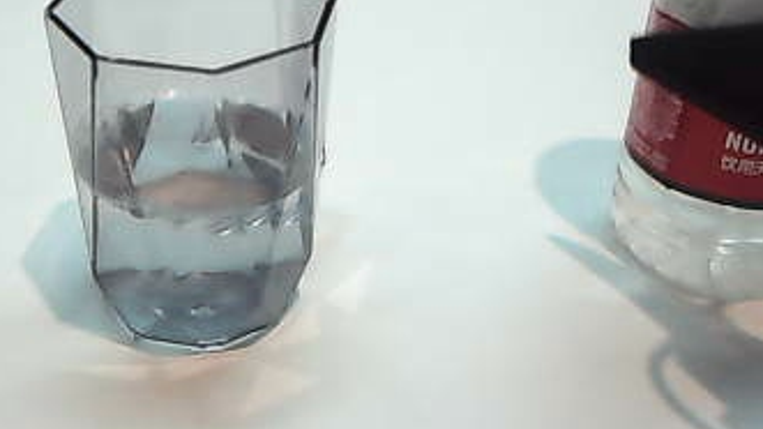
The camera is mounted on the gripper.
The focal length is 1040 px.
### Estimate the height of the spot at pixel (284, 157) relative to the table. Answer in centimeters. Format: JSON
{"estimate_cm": 7.0}

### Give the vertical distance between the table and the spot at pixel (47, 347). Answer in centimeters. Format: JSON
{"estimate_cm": 0.0}

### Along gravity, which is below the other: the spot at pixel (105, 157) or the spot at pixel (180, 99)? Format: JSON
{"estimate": "spot at pixel (105, 157)"}

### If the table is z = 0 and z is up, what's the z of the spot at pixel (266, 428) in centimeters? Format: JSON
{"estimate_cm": 0.0}

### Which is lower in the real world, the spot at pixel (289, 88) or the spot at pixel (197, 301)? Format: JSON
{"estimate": "spot at pixel (197, 301)"}

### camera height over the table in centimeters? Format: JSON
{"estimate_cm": 23.6}

